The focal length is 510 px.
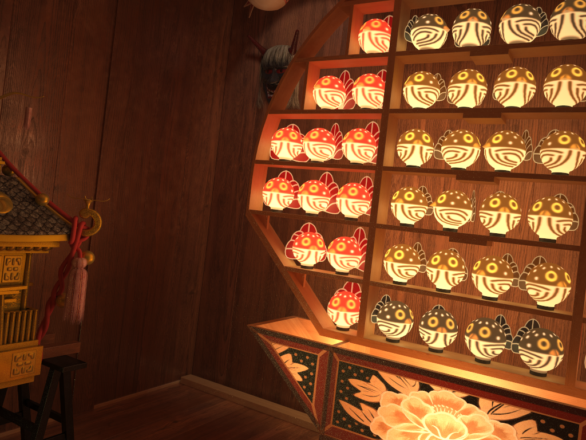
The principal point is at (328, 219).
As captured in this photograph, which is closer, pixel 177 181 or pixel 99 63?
pixel 99 63

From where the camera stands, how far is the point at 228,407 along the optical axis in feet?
9.10

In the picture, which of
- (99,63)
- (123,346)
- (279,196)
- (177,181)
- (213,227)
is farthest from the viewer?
(213,227)

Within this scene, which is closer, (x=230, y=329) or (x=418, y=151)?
(x=418, y=151)

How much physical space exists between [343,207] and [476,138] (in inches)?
22.1

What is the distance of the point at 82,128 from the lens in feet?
7.72

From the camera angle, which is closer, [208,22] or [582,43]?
[582,43]

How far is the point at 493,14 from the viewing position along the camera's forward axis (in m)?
2.38

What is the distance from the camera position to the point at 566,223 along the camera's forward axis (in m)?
1.63

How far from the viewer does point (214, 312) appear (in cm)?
310

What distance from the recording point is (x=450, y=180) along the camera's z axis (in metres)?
2.44

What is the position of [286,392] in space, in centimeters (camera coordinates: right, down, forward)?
(-23, 96, 281)

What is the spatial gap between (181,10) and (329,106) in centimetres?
128

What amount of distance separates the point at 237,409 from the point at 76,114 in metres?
1.71

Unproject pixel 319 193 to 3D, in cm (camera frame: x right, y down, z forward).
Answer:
(-4, -11, 207)

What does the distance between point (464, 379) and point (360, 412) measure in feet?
1.31

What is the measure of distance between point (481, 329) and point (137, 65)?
6.83ft

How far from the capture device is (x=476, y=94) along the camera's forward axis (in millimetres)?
1791

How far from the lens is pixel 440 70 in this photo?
2491mm

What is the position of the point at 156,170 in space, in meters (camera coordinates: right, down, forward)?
(-0.94, -0.27, 2.76)

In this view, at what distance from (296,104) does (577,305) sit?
1.86 meters

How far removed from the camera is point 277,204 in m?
2.18

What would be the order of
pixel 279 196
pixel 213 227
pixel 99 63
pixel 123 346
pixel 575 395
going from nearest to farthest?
1. pixel 575 395
2. pixel 279 196
3. pixel 99 63
4. pixel 123 346
5. pixel 213 227
